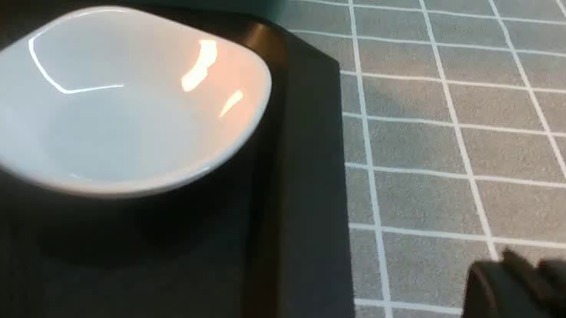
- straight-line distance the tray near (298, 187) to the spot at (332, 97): 6.8 cm.
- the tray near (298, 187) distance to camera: 28.6 cm.
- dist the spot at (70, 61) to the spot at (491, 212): 22.3 cm.
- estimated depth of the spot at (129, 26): 36.9 cm.
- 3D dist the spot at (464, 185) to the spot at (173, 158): 14.5 cm.
